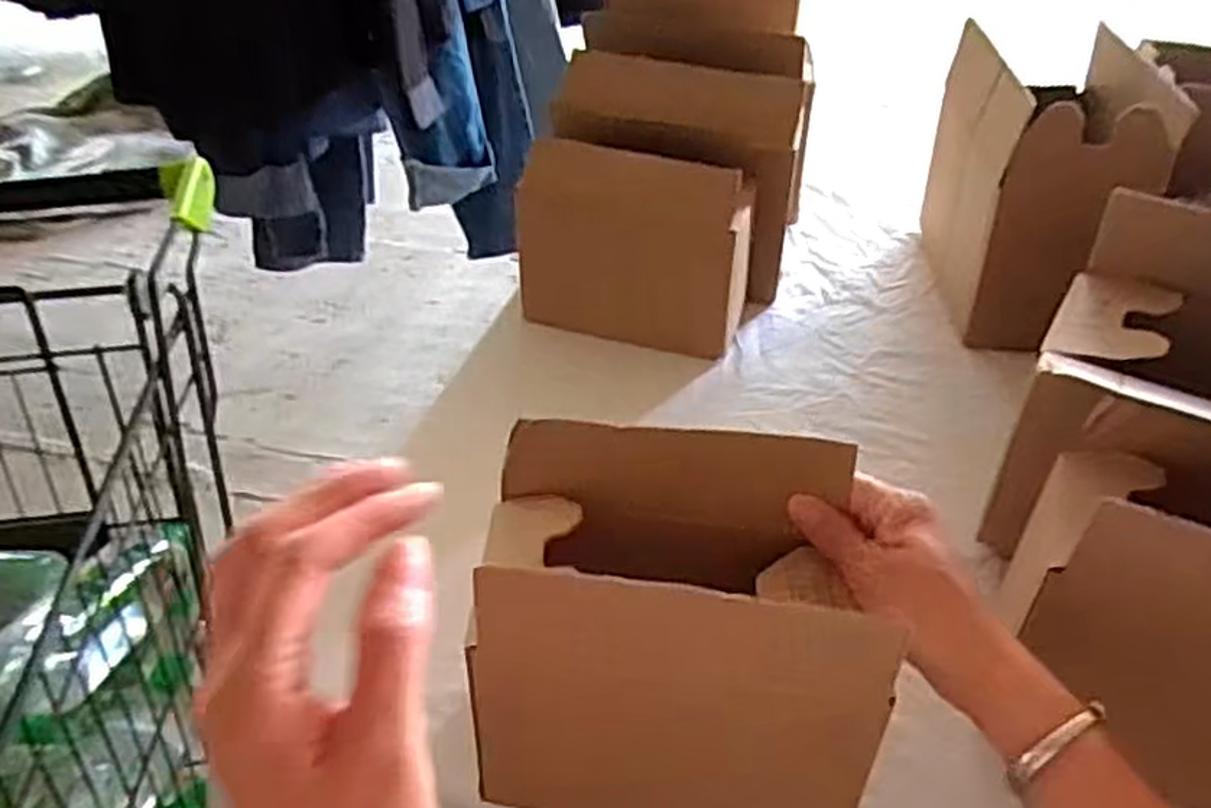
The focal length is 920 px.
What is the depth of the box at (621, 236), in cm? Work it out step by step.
Edges: (517, 228), (749, 269)
Real size ~ 21.0 cm
Apparent size = sqrt((749 - 517)**2 + (269 - 228)**2) = 236 px
Distance = focal length * real size / apparent size = 920 * 21.0 / 236 = 81.9 cm
